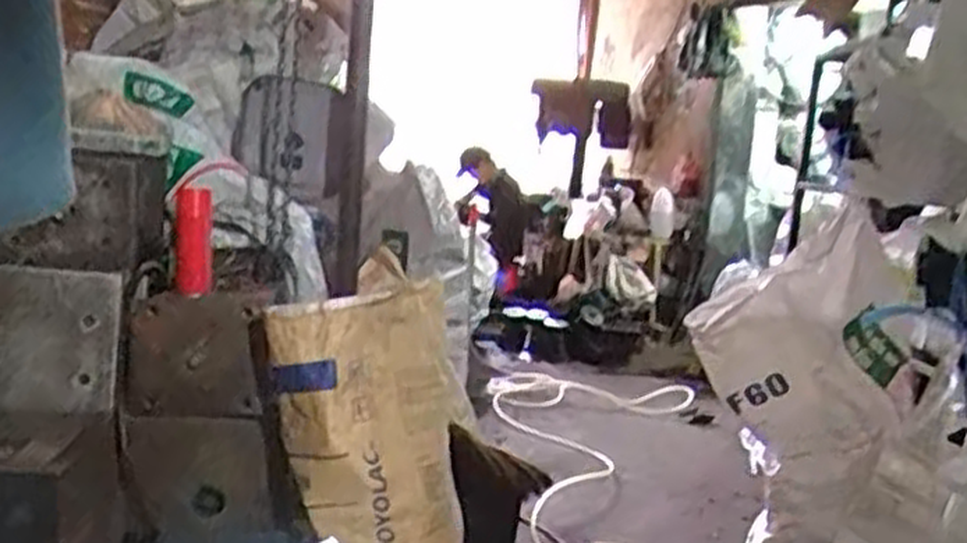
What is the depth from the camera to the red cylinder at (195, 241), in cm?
188.1
